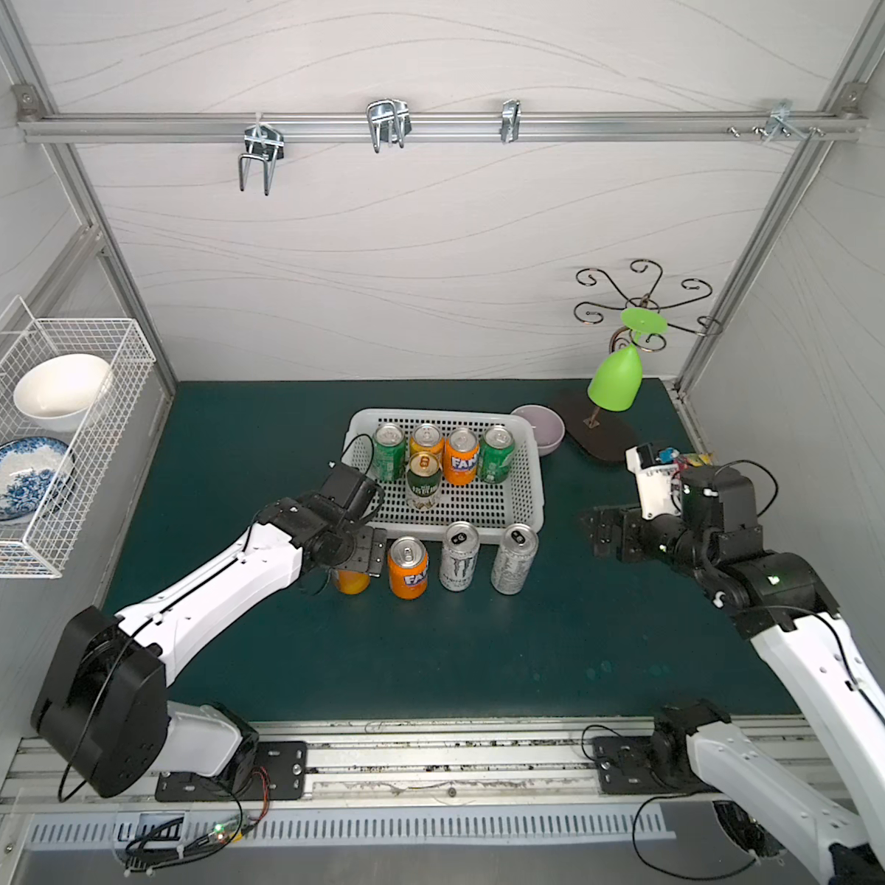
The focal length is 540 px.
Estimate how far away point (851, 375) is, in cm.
82.1
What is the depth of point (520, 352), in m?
1.21
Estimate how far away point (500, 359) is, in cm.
124.7
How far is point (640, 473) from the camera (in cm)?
67.1
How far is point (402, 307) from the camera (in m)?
1.14
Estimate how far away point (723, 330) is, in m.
1.12
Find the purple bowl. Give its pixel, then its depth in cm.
(549, 425), 112.1 cm
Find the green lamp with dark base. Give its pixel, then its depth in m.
(599, 425), 1.154 m
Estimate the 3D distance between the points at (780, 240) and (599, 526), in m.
0.71
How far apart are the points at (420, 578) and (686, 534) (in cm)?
40.6
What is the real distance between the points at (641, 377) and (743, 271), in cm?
32.3
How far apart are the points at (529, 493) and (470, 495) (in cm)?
13.6
